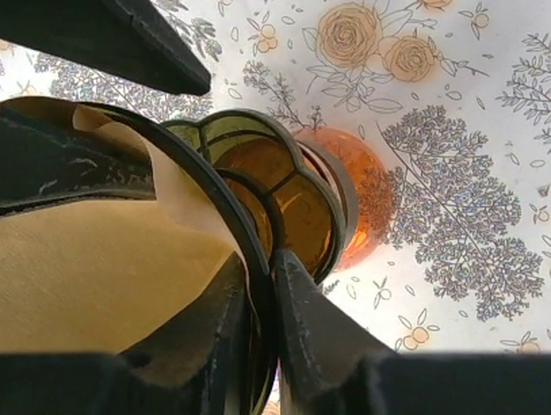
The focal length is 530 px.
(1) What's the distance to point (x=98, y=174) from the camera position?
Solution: Maybe 12 cm.
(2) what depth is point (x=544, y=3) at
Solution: The camera is 29 cm from point (x=544, y=3).
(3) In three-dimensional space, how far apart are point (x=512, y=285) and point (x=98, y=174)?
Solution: 26 cm
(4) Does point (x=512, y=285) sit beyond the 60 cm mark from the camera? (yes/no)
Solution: no
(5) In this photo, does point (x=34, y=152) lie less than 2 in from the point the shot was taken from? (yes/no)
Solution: no
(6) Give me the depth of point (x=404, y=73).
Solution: About 32 cm from the camera.
